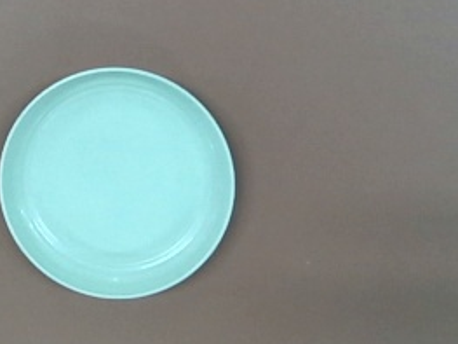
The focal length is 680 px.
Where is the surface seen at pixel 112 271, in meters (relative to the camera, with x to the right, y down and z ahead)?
(-0.104, 0.087, 0.592)

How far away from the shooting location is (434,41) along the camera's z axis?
1.904ft

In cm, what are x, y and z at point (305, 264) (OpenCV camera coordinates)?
(6.6, 8.1, 61.4)

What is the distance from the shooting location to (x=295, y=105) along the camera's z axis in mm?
583

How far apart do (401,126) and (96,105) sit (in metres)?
0.261

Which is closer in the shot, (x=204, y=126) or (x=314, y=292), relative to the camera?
(x=204, y=126)

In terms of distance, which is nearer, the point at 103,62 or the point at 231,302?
the point at 103,62

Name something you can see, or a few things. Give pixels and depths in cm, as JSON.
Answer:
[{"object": "green plate", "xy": [117, 182], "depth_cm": 58.2}]

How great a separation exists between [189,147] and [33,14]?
173 mm

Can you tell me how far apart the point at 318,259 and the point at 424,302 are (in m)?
0.104

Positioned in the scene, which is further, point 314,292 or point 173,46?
point 314,292

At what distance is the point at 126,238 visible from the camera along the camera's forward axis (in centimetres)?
59.3

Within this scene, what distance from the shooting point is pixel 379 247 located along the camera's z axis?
615 millimetres

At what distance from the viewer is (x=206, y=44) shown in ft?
1.861

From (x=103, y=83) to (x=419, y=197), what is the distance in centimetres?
29.0

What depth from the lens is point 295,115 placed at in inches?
23.04

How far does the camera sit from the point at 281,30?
22.41 inches

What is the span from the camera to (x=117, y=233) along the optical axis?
1.940 feet
